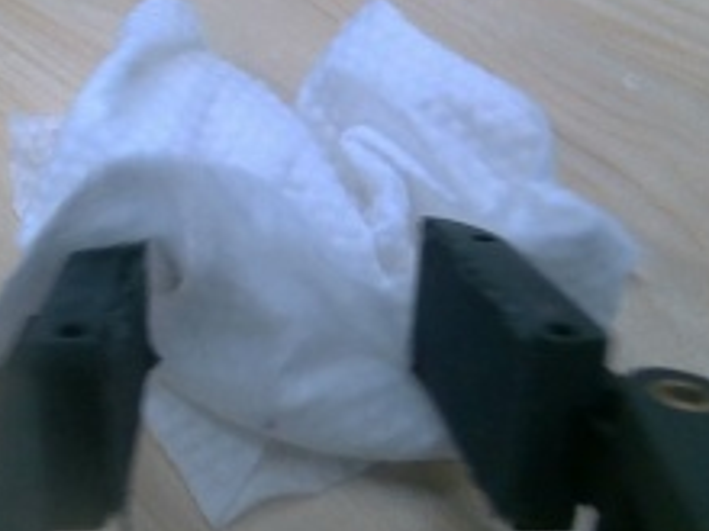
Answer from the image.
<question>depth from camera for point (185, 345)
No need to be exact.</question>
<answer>Approx. 9 cm.</answer>
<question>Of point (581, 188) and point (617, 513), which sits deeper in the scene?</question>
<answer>Point (581, 188).</answer>
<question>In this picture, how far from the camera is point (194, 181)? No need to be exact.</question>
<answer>Approx. 9 cm.</answer>
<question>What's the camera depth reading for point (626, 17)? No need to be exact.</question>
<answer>Approx. 15 cm.</answer>
